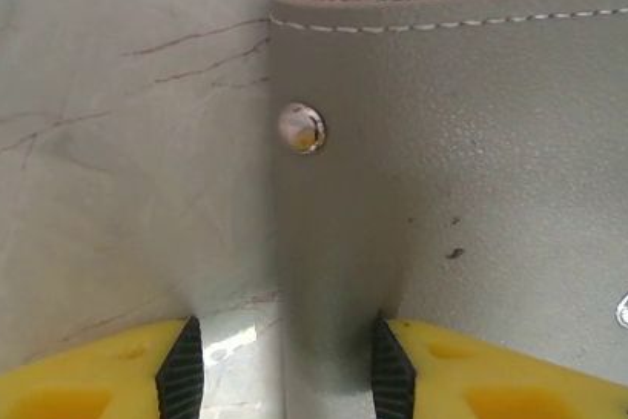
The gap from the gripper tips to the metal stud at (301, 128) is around 1.5 inches.
